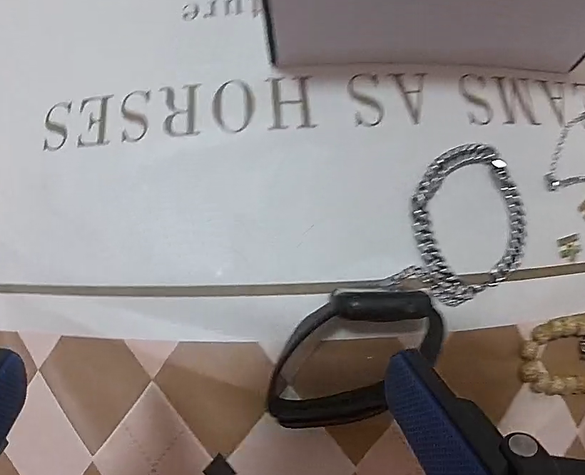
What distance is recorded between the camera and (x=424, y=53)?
19.5 cm

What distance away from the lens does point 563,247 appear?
0.617 feet

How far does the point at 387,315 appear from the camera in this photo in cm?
17.4

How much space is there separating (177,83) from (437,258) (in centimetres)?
14.9

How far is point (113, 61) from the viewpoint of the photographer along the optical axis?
0.679ft

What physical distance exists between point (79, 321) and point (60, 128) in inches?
3.99

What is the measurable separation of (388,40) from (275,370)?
6.08 inches

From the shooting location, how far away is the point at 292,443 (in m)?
0.173

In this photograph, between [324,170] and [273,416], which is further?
[324,170]

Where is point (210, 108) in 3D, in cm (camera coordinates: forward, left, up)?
(20.1, 3.8, 6.2)

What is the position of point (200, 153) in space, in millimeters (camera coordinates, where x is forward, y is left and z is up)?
(197, 42, 39)

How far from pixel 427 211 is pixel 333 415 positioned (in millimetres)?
96

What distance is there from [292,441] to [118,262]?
11.2 cm

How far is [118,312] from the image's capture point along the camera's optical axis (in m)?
0.183

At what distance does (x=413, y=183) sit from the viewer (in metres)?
0.194

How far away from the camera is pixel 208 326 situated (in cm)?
18.2

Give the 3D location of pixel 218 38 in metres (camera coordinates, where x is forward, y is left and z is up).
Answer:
(0.208, 0.035, 0.103)

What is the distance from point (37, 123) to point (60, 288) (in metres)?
0.093

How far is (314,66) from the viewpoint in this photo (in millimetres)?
204

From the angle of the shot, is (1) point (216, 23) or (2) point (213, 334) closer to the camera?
(2) point (213, 334)
